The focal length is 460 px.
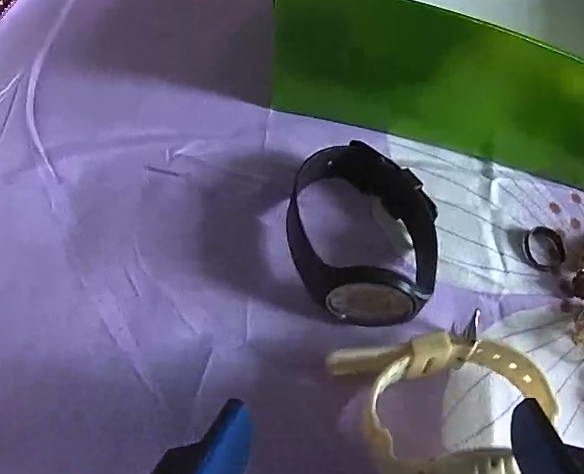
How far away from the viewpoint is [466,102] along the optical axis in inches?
6.87

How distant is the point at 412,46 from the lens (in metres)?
0.158

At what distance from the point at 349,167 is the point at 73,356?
0.431ft

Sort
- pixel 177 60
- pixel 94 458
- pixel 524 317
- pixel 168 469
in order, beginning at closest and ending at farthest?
pixel 168 469, pixel 94 458, pixel 524 317, pixel 177 60

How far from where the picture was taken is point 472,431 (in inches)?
5.65

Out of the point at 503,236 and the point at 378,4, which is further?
the point at 503,236

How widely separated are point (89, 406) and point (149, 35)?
0.638 feet

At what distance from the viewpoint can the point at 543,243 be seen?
0.596ft

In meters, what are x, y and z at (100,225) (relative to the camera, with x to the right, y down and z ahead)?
(-0.080, -0.006, 0.177)

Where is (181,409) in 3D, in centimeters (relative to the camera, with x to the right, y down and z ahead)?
(-4.0, 5.8, 14.6)

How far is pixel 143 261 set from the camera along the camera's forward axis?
0.170 m

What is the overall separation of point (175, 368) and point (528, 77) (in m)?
0.171

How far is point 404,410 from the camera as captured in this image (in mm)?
148

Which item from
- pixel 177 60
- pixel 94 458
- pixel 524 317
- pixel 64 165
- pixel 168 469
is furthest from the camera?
pixel 177 60

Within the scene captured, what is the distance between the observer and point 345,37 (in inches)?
6.38

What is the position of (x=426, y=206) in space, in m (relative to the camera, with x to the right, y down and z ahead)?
(0.050, -0.012, 0.167)

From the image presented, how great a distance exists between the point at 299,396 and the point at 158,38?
7.95 inches

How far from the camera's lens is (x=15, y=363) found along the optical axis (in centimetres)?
15.0

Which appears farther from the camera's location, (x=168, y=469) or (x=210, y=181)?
(x=210, y=181)

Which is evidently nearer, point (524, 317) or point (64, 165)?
point (524, 317)

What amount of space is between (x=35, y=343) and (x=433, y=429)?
154mm

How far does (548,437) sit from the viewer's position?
7.9 centimetres

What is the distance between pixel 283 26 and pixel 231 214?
0.077m
